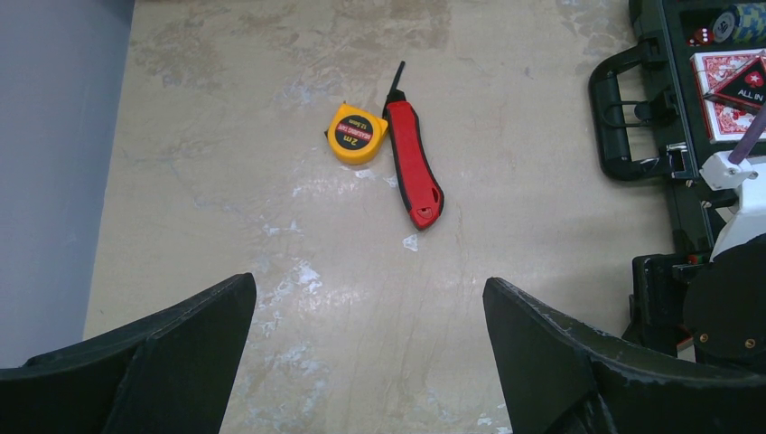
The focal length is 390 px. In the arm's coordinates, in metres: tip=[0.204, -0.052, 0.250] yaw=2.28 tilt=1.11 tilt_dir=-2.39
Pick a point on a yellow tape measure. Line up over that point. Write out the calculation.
Yellow tape measure: pixel (358, 130)
Spot straight below the gripper: (396, 309)
Error right in the image ≈ -0.039 m
Error up in the image ≈ 0.180 m
Image right, in the arm's axes = (cos(yaw), sin(yaw)) = (cos(2.28), sin(2.28)) = (-0.651, 0.759)
Image up, in the arm's axes = (-sin(yaw), cos(yaw)) = (-0.759, -0.651)
Move = error right × image right + error up × image up = -0.039 × (-0.651, 0.759) + 0.180 × (-0.759, -0.651) = (-0.111, -0.147) m
Goal = tip + move = (0.204, -0.052) + (-0.111, -0.147) = (0.093, -0.199) m
Length of the move = √((-0.111)² + (-0.147)²) = 0.184 m
Lined up before moving (within 0.02 m)? 0.184 ≥ 0.02, so no
